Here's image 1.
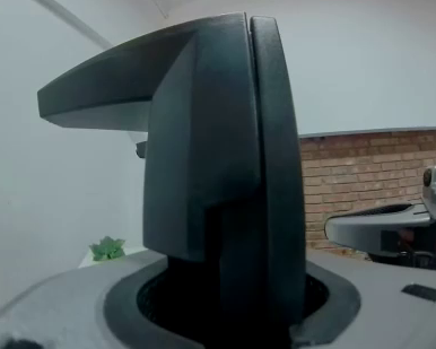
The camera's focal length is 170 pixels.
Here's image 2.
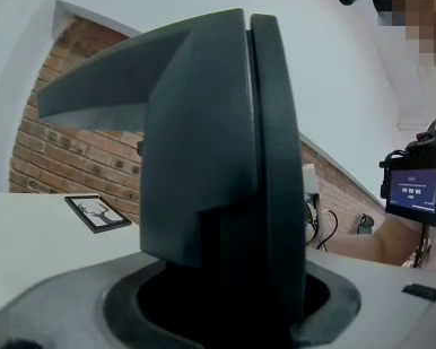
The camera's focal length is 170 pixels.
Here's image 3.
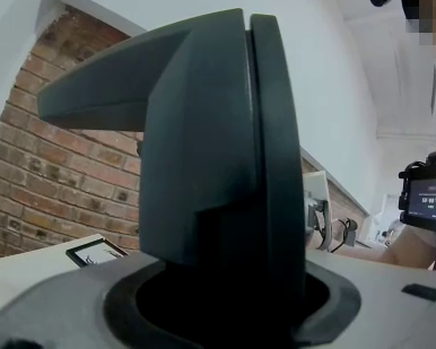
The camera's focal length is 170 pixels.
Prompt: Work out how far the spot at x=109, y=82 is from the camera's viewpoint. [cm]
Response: approximately 9.9 cm

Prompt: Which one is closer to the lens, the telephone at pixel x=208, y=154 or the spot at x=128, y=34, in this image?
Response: the telephone at pixel x=208, y=154

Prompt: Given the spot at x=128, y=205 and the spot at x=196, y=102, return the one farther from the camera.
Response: the spot at x=128, y=205

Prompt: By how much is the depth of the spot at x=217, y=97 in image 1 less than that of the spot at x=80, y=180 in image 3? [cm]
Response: 43.6 cm

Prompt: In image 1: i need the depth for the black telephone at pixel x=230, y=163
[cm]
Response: approximately 6.8 cm

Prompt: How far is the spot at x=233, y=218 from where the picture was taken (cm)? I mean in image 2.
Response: approximately 7.0 cm

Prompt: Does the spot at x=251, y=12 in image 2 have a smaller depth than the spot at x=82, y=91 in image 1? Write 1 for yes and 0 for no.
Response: 0

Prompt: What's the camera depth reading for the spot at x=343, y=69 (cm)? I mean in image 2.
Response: approximately 102.6 cm

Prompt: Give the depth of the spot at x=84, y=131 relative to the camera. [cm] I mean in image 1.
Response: approximately 92.5 cm

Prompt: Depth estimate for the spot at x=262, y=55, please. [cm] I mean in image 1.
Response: approximately 7.1 cm

